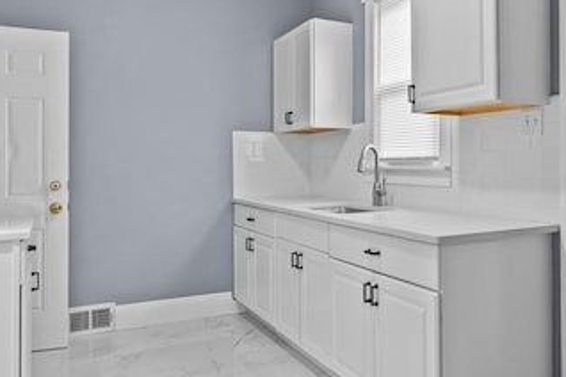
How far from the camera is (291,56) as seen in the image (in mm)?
4198

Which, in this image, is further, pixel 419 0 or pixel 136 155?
pixel 136 155

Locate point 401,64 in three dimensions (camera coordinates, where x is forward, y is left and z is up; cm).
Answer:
(330, -70, 73)

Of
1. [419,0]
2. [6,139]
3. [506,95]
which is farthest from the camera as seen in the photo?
[6,139]

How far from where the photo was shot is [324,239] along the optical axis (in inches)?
113

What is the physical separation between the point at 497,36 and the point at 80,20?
297 cm

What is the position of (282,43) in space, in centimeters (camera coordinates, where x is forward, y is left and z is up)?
(436, -1, 109)

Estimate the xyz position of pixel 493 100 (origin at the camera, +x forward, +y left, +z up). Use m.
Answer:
(2.13, -0.82, 0.35)

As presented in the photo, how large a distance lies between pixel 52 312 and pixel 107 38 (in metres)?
1.83

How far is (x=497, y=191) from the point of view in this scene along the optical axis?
8.29ft

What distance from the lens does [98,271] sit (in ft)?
13.7

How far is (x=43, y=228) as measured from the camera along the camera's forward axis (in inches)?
153

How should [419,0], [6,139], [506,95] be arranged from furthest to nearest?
1. [6,139]
2. [419,0]
3. [506,95]

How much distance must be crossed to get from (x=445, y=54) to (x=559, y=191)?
2.47 feet

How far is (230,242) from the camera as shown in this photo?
451 cm

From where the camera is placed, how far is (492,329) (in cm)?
209

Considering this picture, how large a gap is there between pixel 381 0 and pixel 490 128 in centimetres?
130

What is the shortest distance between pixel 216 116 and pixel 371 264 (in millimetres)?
2358

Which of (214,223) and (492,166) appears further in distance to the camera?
(214,223)

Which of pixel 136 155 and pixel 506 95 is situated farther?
pixel 136 155

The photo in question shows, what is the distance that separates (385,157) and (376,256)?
1183mm

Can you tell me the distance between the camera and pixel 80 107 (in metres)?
4.13

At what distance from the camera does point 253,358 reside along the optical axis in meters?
3.42
